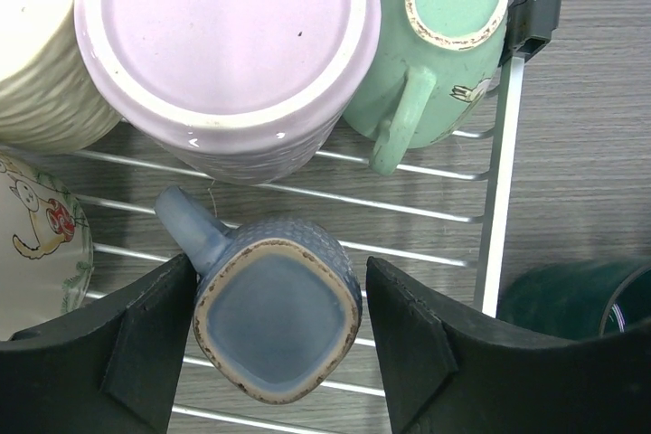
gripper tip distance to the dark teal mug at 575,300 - 14.1 centimetres
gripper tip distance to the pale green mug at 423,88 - 9.4 centimetres
